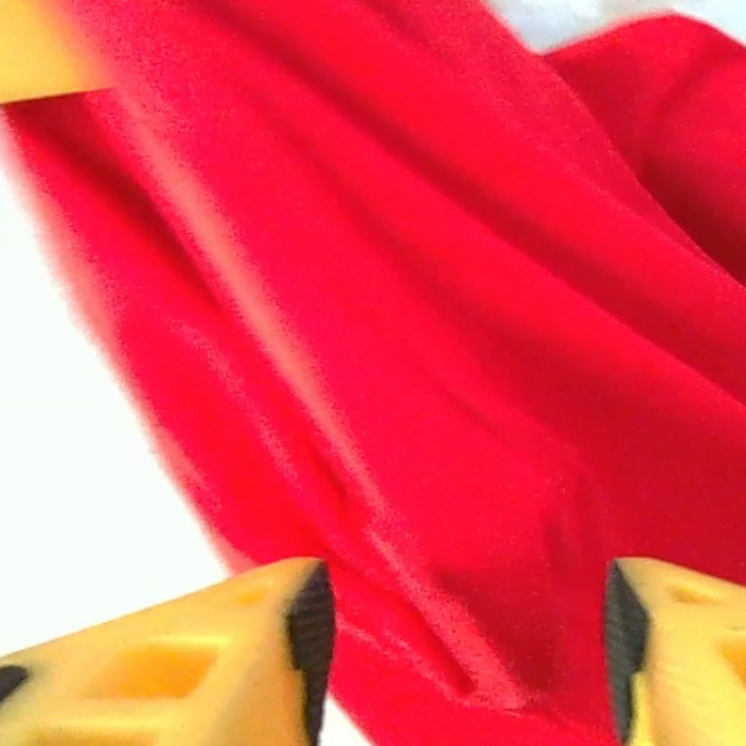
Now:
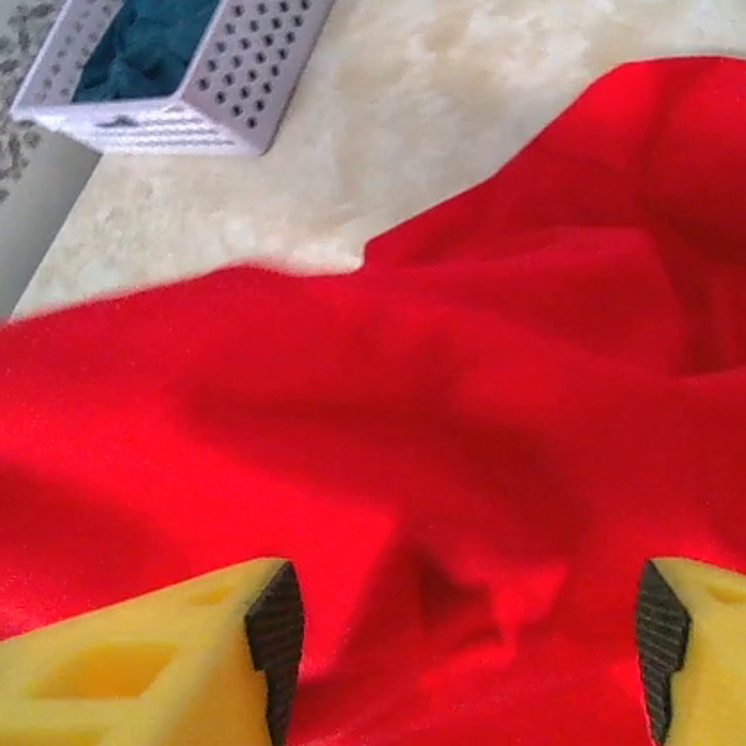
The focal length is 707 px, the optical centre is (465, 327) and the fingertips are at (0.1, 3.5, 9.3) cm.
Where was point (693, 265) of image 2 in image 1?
[680, 240]
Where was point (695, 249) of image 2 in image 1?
[675, 227]
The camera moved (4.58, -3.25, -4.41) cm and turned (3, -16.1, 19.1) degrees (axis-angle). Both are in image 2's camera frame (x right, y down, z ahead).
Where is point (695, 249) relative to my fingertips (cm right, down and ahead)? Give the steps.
In image 1: (675, 227)
Lens distortion: small
Corrected for the turn = (675, 227) rotated by (-3, 16.1, -19.1) degrees = (864, 148)
Shift in x = 864 - 695 = 169 px
Pixels from centre = 864 - 465 = 399 px
Depth = (focal length · move right - pixels from centre · move ahead) / shift = (707 · 4.58 - 399 · (-4.41)) / 169 = (3238.06 - (-1759.59)) / 169 = 4997.65 / 169 = 29.6 cm
Right of the camera = (x - centre x) · depth / focal length = (695 - 465) · 29.6 / 707 = 9.6 cm
Down from the camera = (y - centre y) · depth / focal length = (249 - 327) · 29.6 / 707 = -3.3 cm
From the fingertips = (right, down, depth) - fingertips = (9.6, -3.3, 29.6) - (0.1, 3.5, 9.3) = (9.5, -6.8, 20.3) cm
Would the fingertips close on that exact spot? no
